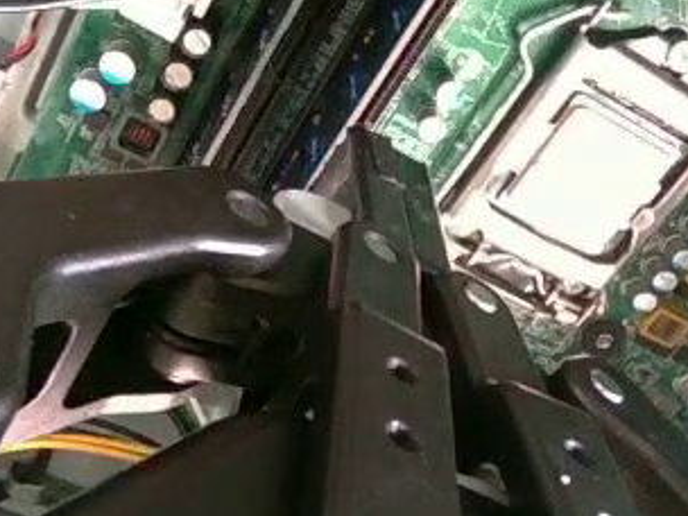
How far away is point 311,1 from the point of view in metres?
0.181

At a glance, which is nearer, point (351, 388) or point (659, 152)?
point (351, 388)

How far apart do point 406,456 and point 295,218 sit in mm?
56

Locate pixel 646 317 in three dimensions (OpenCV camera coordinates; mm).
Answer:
(77, 15, 233)

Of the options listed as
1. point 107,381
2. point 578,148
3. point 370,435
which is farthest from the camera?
point 578,148

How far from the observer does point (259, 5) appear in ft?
0.605

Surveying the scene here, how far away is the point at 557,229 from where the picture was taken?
218 mm

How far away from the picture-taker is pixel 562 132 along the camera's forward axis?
0.669 ft

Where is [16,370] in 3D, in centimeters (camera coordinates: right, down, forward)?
(-2.8, 1.0, 7.5)

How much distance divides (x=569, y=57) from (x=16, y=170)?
131mm

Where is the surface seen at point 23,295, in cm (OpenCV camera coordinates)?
(-3.0, 0.4, 8.4)

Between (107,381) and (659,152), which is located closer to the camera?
(107,381)

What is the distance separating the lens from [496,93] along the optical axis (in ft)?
0.672

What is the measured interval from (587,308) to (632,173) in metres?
0.040

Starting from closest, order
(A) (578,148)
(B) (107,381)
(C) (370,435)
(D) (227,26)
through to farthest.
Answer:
(C) (370,435) → (B) (107,381) → (D) (227,26) → (A) (578,148)

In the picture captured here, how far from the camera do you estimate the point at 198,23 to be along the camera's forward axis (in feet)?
0.604

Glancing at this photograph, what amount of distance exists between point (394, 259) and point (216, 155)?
82mm

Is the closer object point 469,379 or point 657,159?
point 469,379

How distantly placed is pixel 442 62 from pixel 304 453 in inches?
5.18

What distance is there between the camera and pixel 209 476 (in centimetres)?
7.9

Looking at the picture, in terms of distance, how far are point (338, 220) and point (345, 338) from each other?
0.041m

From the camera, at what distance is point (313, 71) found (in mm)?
191

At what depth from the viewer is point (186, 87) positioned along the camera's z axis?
19.3 cm
